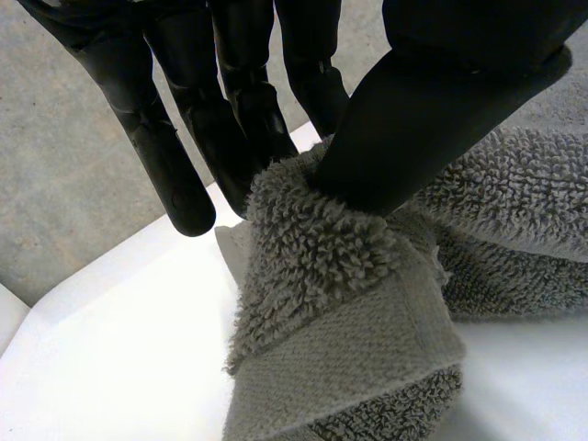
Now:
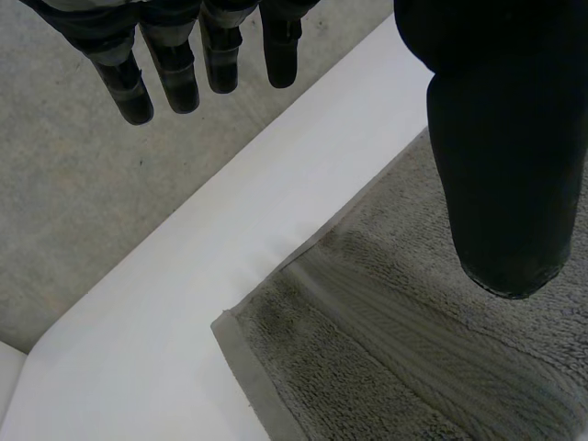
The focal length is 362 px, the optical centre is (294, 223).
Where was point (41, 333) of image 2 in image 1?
[50, 288]
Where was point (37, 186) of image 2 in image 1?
[74, 124]
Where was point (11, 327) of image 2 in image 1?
[20, 274]
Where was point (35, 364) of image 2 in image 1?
[36, 319]
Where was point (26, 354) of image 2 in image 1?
[29, 306]
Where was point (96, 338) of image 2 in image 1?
[107, 303]
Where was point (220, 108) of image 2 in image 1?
[285, 76]
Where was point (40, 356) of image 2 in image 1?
[44, 311]
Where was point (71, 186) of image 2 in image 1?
[110, 132]
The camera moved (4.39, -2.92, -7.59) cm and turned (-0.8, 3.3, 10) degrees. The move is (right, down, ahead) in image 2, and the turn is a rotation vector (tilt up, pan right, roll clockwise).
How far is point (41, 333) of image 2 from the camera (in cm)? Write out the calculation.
In image 1: (50, 288)
Lens distortion: small
Without the rotation = (50, 288) rotated by (0.8, -3.3, -10) degrees = (35, 330)
Shift in x = 35 - 41 = -6 px, too small to triangulate
Depth ~ 61.0 cm
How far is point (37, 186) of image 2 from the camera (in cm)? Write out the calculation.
In image 1: (74, 124)
Lens distortion: small
Without the rotation = (74, 124) rotated by (0.8, -3.3, -10) degrees = (29, 158)
Shift in y = 158 - 186 = -28 px
Pixels from centre = 158 - 223 = -65 px
Depth = (focal length * move down - pixels from centre * move ahead) / shift = (362 * (-2.92) - (-65) * (-7.59)) / (-28) = (-1057.04 - 493.35) / (-28) = -1550.39 / (-28) = 55.4 cm
